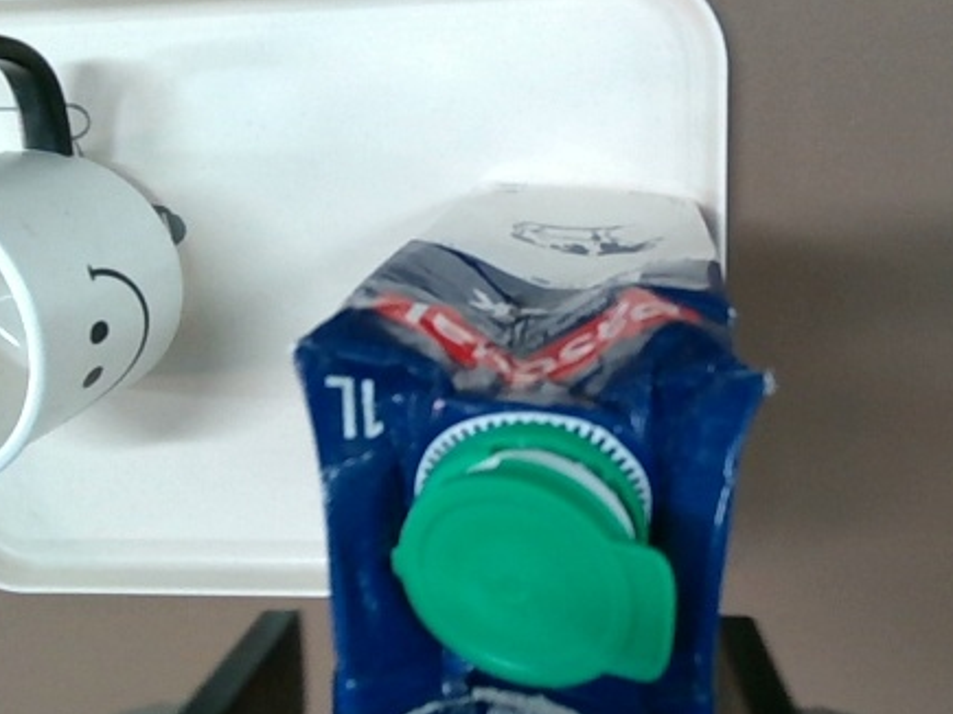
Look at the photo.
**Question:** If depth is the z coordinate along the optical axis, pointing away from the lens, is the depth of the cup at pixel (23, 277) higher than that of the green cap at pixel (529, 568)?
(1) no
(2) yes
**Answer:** (2) yes

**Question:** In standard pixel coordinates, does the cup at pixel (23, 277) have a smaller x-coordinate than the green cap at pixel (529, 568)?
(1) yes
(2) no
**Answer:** (1) yes

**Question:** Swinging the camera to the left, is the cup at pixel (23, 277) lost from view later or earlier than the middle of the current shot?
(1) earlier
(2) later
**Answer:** (2) later

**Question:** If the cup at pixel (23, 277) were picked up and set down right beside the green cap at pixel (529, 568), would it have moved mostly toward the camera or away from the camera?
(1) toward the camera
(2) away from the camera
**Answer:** (1) toward the camera

